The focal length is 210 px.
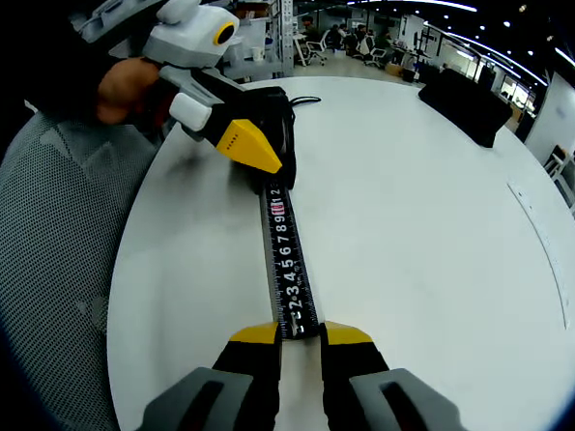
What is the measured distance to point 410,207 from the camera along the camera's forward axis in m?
0.18

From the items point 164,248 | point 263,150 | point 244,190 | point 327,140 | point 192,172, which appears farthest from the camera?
point 327,140

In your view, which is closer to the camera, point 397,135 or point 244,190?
point 244,190

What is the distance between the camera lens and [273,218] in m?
0.15

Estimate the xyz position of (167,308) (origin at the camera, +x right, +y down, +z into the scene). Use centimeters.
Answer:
(-9.5, 7.1, 12.9)

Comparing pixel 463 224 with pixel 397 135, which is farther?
pixel 397 135

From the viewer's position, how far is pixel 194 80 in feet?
0.45

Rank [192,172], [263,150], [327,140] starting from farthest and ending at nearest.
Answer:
[327,140]
[192,172]
[263,150]

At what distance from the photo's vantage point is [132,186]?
227mm

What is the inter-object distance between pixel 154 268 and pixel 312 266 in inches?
5.45

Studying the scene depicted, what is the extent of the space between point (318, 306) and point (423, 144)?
0.917ft

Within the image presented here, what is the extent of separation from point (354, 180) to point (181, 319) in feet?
0.66

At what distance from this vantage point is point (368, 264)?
145 millimetres

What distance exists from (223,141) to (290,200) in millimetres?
73

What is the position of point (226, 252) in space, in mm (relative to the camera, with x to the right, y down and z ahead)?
(-49, 29, 158)

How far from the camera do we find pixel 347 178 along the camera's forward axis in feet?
0.66

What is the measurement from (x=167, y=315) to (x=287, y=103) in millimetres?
196

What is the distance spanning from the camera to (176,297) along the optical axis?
0.14m

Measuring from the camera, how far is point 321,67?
301.8cm

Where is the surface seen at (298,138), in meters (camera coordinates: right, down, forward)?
(0.013, -0.099, 0.252)

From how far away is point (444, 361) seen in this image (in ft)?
0.29

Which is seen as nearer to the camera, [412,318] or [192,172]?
[412,318]

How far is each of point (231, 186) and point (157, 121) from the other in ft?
0.35
